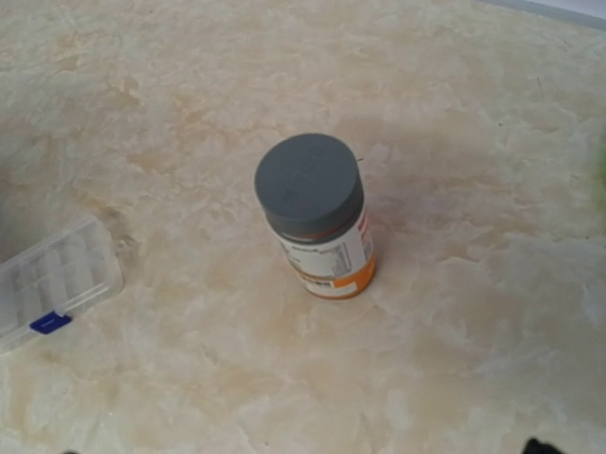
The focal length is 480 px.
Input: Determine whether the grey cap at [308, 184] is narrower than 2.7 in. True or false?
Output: True.
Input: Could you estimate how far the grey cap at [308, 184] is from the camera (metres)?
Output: About 0.227 m.
